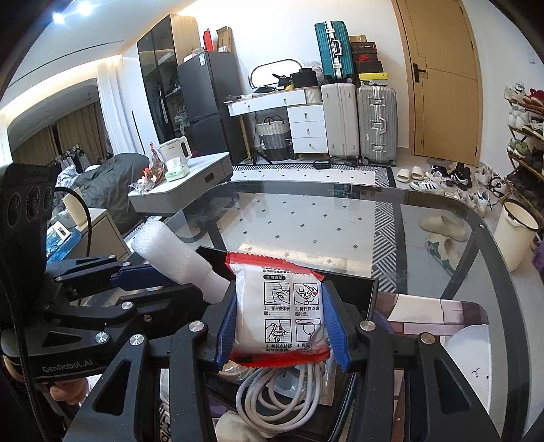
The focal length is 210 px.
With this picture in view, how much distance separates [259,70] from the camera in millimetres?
1812

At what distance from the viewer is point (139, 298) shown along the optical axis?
0.096m

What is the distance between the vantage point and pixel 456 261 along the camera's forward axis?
226mm

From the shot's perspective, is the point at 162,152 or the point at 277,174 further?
the point at 277,174

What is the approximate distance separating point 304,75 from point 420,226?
6.121 ft

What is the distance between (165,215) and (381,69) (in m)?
2.051

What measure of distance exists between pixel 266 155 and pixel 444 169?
1806 millimetres

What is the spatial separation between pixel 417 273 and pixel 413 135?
2264 millimetres

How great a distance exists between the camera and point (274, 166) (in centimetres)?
201.2

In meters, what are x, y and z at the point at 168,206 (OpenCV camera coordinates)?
(-0.621, -0.162, 1.014)

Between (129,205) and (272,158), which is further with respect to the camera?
(272,158)

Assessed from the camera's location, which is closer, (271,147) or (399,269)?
(399,269)

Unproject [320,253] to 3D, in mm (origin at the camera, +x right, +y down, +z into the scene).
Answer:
(56, 25, 302)

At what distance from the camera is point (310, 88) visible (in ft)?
5.003

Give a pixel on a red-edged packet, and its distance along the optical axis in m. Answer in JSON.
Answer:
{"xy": [279, 306], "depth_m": 0.103}

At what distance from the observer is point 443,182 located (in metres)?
1.073

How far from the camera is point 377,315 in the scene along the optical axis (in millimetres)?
193

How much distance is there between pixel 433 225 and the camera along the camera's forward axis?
0.307m
